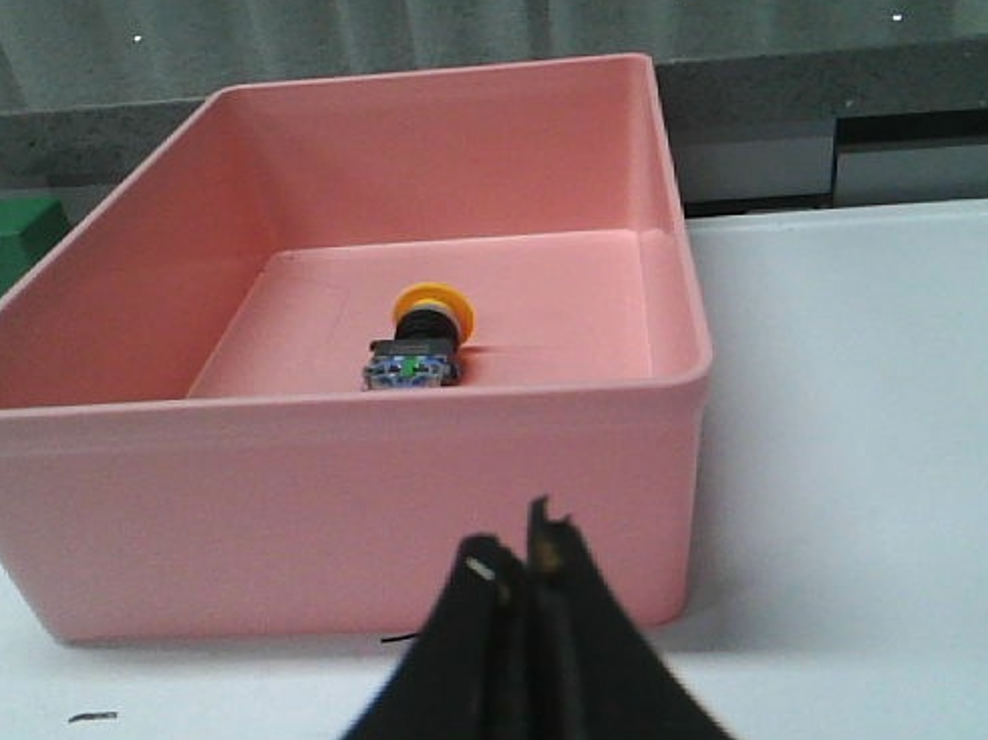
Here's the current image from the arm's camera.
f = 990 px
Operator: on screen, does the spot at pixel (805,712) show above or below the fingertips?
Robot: below
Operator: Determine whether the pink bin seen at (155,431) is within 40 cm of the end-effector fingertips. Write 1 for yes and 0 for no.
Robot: 1
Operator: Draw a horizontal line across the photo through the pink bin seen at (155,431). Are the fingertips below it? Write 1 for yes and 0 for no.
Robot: 1
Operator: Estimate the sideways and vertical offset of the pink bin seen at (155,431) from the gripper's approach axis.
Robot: left: 10.3 cm, then down: 5.3 cm
